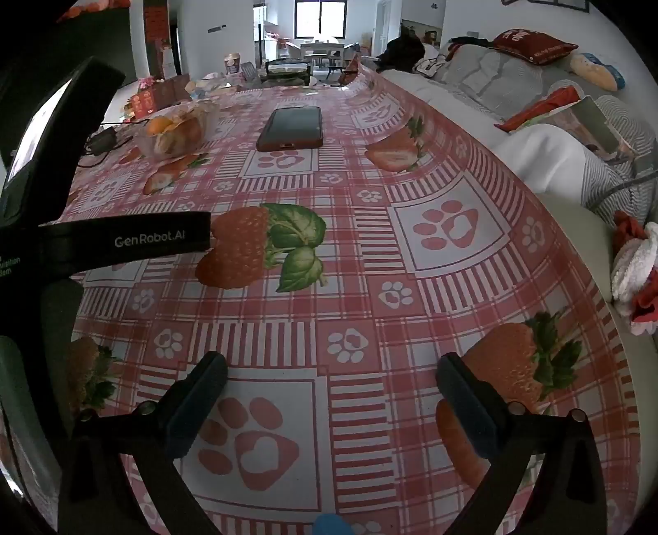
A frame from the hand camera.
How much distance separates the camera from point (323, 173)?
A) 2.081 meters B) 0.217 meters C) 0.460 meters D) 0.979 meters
B) 0.217 meters
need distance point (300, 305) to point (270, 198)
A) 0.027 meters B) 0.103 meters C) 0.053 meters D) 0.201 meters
B) 0.103 meters
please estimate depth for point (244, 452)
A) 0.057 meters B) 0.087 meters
B) 0.087 meters
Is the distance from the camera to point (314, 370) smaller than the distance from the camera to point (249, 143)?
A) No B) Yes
B) Yes
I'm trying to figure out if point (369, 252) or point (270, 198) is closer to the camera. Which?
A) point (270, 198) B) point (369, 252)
B) point (369, 252)
